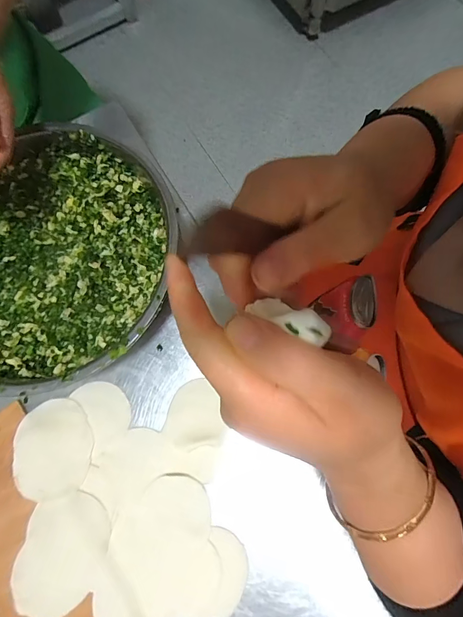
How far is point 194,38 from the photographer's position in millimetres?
1305

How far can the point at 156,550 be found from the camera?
373 mm

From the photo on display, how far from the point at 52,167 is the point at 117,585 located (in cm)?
43.2

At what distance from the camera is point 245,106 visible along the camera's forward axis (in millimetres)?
1229

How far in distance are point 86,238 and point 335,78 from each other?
1.28 m

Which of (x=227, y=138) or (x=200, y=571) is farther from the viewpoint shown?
(x=227, y=138)

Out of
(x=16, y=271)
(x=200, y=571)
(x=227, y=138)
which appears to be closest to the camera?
(x=200, y=571)

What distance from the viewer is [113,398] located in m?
0.41

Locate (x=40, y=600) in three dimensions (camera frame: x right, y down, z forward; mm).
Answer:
(-181, 273, 365)

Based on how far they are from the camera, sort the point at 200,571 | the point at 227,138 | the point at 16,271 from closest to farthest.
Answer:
the point at 200,571 → the point at 16,271 → the point at 227,138

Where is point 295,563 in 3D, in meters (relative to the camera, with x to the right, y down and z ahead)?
(0.062, 0.245, 0.371)

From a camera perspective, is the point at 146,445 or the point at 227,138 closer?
the point at 146,445

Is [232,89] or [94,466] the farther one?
[232,89]

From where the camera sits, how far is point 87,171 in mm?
387

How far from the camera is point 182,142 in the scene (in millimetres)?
1220

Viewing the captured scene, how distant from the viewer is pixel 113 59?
51.67 inches

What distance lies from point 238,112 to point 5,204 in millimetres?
1053

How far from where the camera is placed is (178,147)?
47.54 inches

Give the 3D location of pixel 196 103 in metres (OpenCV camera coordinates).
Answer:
(-0.131, -0.763, 1.263)

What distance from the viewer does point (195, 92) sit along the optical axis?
4.177 feet

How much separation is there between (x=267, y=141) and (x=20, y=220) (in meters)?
0.99

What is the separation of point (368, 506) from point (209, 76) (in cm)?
146.4

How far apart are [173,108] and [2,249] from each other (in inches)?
41.59
